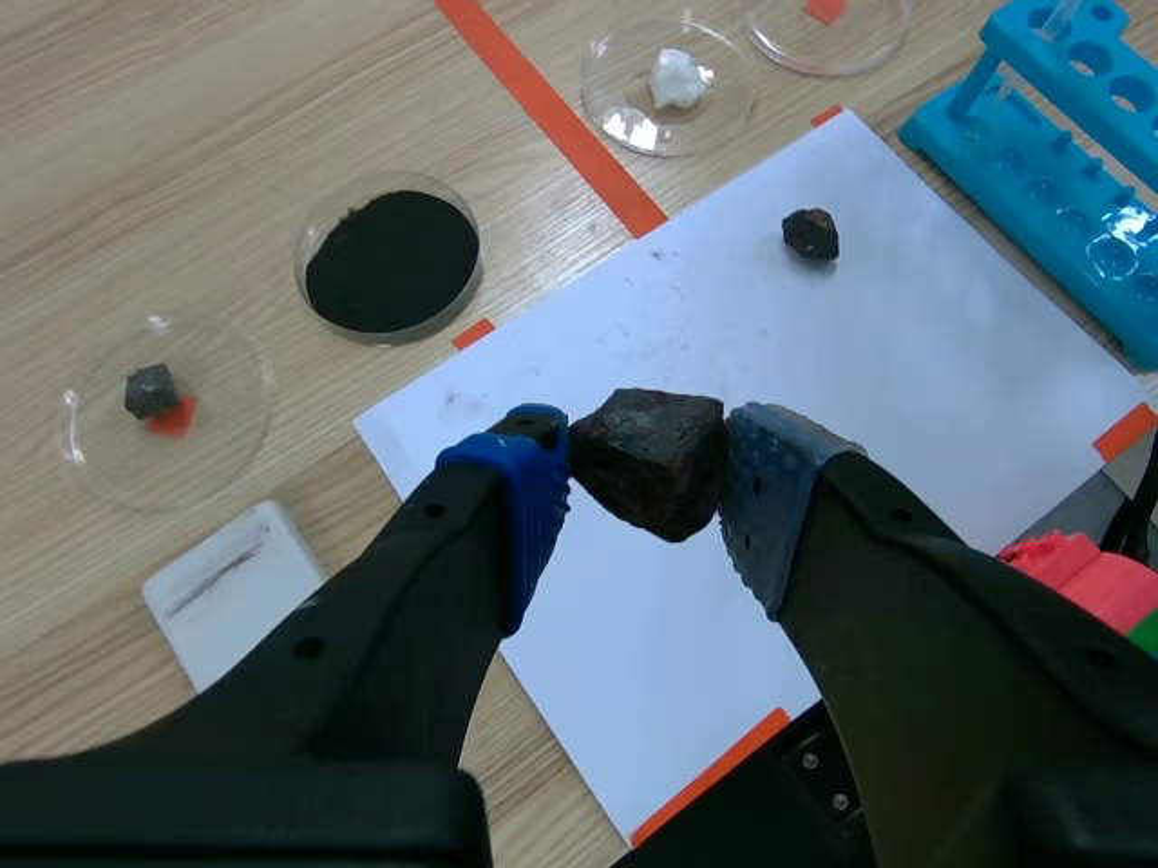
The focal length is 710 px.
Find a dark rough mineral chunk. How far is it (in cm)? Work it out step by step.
Location: (648, 452)
Edge pixels: (571, 454), (723, 474)
Size in pixels = √((723 - 571)² + (474 - 454)²) = 153 px
Physical size ≈ 3.1 cm
Distance = focal length · physical size / size in pixels = 710 · 3.1 / 153 = 14.4 cm
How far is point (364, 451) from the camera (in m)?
0.313
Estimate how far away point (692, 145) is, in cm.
36.4
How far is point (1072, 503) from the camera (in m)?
0.303
